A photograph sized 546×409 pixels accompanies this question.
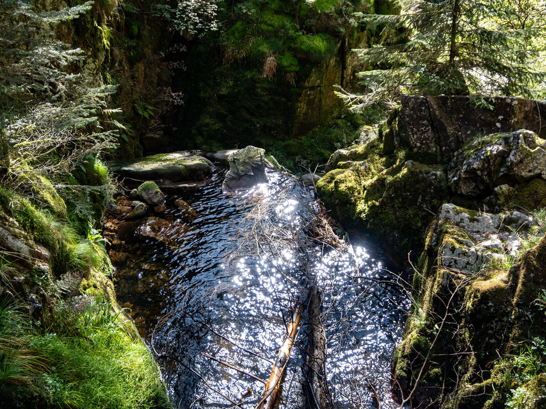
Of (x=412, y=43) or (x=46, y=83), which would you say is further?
(x=412, y=43)

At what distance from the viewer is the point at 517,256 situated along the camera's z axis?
12.0 feet

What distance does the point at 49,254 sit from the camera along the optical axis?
3.65m

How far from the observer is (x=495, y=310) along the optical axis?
335cm

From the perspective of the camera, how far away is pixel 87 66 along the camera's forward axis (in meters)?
7.49

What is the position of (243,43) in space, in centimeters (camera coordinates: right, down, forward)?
(-106, -588, 1170)

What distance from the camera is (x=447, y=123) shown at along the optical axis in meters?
5.80

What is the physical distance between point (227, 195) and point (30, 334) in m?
6.20

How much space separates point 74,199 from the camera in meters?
5.09

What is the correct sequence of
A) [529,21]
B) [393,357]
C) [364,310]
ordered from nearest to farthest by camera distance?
[393,357] < [364,310] < [529,21]

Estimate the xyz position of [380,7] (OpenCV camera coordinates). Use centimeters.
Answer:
(442, -808, 1301)

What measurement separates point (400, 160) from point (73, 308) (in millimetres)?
5714

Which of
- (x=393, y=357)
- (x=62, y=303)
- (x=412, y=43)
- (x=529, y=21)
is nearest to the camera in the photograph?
(x=62, y=303)

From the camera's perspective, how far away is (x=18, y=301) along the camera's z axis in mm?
2969

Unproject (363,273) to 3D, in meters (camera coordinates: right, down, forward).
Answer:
(1.62, 1.23, 5.63)

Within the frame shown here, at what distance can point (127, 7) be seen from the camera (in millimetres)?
9885

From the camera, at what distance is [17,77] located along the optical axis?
325 cm

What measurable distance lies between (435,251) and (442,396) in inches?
75.6

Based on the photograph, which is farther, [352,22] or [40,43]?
[352,22]

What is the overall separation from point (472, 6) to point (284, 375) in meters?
6.71

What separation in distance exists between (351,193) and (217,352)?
423 cm

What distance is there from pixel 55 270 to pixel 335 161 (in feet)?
22.3

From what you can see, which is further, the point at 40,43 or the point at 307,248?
the point at 307,248
